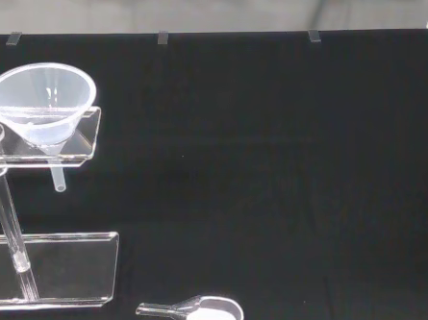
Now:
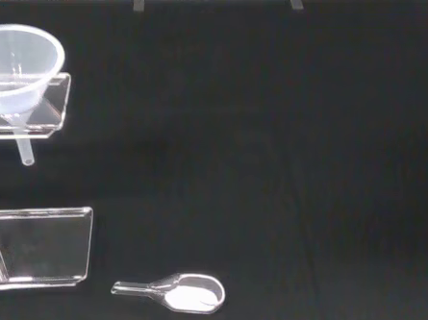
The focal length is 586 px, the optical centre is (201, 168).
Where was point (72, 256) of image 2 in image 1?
[99, 278]
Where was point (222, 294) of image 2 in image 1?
[241, 316]
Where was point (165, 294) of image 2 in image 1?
[187, 315]
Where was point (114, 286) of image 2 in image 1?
[139, 307]
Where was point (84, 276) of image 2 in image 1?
[110, 297]
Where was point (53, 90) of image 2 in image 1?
[85, 122]
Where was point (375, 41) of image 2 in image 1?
[391, 73]
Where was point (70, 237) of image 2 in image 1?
[97, 260]
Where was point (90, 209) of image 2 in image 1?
[117, 234]
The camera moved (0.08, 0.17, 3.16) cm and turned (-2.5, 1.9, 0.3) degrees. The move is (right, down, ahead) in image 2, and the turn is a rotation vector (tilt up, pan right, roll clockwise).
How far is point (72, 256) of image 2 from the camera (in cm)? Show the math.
Same point in image 1: (99, 278)
Lens distortion: small
Without the rotation = (99, 278) rotated by (2.5, -1.9, -0.3) degrees = (80, 253)
Disparity in x = 80 - 72 = 8 px, too small to triangulate
Depth by eye ≈ 59.3 cm
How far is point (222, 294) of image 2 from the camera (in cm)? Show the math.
Same point in image 1: (241, 316)
Lens distortion: small
Without the rotation = (241, 316) rotated by (2.5, -1.9, -0.3) degrees = (222, 289)
Disparity in y = 289 - 294 = -5 px, too small to triangulate
Depth by eye ≈ 55.0 cm
